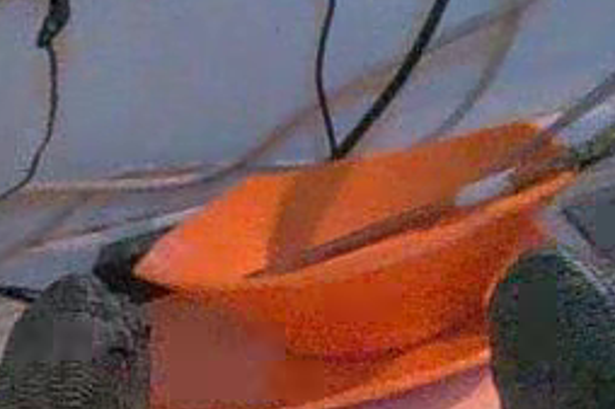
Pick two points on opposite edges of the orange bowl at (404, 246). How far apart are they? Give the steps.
Actual size ≈ 13.3 cm
Opposite edges: (183, 293), (534, 220)
Size in pixels = √((534 - 183)² + (293 - 220)²) = 359 px
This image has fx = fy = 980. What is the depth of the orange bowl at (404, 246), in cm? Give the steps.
Distance = focal length × actual size / size in pixels = 980 × 13.3 / 359 = 36.3 cm
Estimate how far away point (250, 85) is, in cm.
57.9
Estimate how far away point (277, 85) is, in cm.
57.7
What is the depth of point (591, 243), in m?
0.474
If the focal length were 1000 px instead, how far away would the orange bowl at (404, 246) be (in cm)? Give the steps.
Distance = focal length × actual size / size in pixels = 1000 × 13.3 / 359 = 37.0 cm
